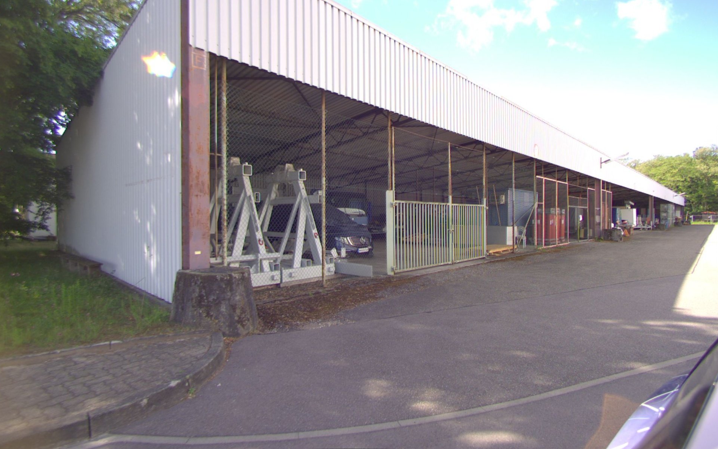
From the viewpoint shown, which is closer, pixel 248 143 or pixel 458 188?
pixel 248 143

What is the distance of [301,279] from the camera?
8007 millimetres

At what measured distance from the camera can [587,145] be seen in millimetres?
21377

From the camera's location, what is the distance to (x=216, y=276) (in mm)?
4680

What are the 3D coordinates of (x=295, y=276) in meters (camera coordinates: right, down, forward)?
(-1.36, 1.06, 7.91)

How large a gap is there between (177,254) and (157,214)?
1094mm

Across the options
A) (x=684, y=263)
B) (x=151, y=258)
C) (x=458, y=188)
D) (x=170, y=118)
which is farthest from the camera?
(x=458, y=188)

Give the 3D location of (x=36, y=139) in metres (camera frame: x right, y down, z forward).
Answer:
(-12.37, -3.14, 14.11)

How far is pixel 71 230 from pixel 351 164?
14.7 meters

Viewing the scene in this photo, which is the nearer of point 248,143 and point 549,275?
point 549,275

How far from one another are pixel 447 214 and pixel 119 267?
8591mm

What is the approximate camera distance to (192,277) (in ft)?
15.6

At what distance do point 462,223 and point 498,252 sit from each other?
11.1 feet

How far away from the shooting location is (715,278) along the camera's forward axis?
30.8 ft

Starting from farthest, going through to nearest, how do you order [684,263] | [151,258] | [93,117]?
[684,263], [93,117], [151,258]

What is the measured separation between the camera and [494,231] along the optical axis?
53.6 feet

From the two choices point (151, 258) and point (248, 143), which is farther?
point (248, 143)

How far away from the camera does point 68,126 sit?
12.7m

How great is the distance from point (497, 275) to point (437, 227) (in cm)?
208

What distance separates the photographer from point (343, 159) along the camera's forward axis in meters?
21.6

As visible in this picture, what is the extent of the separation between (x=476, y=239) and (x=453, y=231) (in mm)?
1645

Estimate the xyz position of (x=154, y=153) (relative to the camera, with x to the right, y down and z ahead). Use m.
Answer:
(-3.65, -1.23, 6.59)

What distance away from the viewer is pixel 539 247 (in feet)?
54.3
